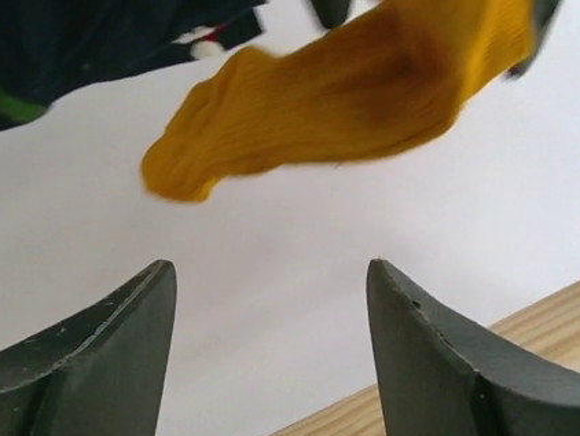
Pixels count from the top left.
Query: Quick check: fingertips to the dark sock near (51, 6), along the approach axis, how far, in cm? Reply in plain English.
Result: Looks like 16.9cm.
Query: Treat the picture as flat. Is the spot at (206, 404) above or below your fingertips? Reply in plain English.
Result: The spot at (206, 404) appears below the fingertips in the picture.
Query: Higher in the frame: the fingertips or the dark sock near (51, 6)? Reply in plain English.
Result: In the frame, the dark sock near (51, 6) appears higher than the fingertips.
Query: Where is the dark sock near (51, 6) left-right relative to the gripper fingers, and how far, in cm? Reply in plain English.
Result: My estimate is 11.3cm left.
